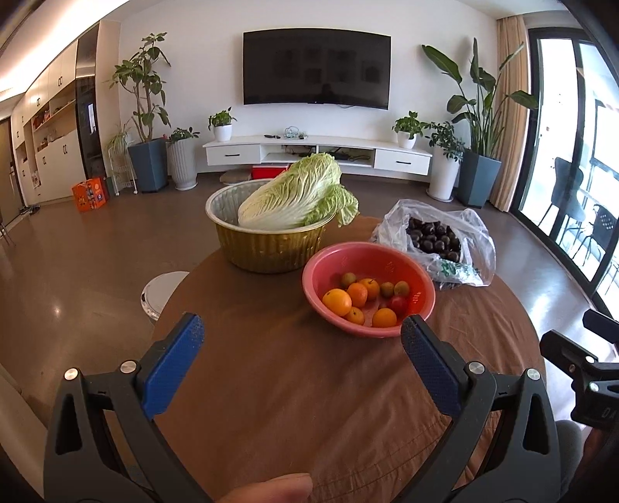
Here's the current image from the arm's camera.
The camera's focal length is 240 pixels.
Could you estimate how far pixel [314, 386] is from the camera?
Somewhere near 25.1 cm.
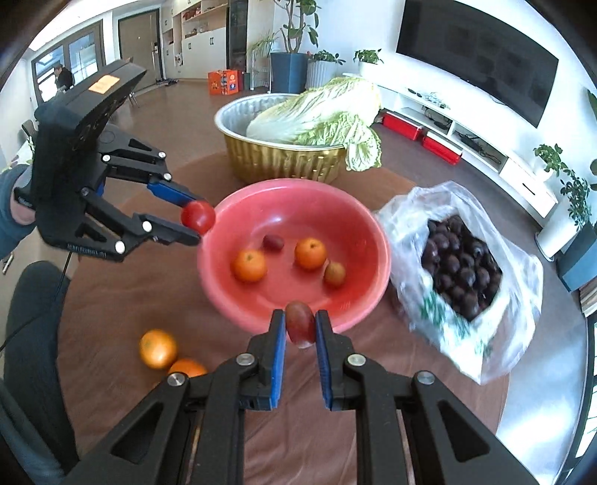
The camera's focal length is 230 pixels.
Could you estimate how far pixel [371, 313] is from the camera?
Somewhere near 24.4 cm.
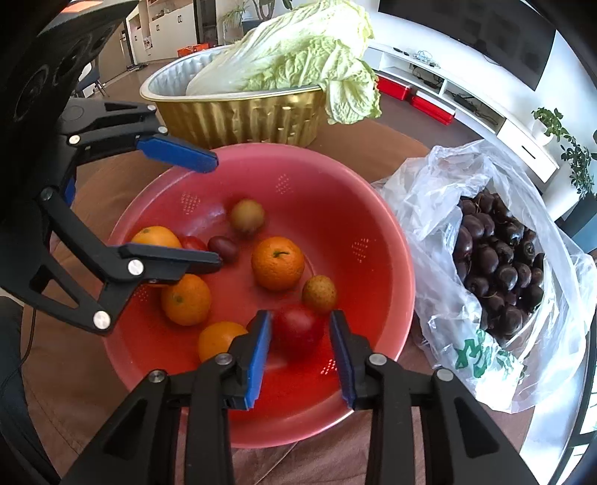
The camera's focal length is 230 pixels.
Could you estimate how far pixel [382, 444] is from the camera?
Somewhere near 4.1 cm.
